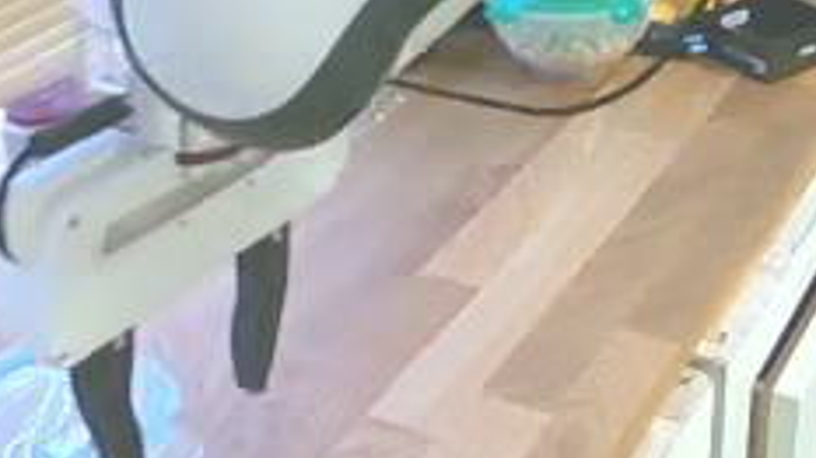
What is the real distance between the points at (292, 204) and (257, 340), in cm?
7.6
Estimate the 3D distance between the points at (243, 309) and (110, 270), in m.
0.134
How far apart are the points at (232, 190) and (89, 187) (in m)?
0.092
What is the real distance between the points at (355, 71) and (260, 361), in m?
0.309
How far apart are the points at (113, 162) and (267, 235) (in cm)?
13.0
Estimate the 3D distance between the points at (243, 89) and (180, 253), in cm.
19.2
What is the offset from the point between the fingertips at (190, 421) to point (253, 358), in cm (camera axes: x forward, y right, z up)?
2.1, 2.8, 2.7
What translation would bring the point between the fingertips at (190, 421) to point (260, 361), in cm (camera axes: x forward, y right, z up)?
1.9, 3.1, 2.5
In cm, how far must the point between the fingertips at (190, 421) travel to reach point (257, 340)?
4.9
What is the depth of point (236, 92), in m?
0.417
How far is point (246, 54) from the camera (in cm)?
41.0
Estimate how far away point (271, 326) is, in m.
0.683
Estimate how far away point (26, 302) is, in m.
0.531
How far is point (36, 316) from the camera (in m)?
0.530
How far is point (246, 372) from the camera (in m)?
0.692
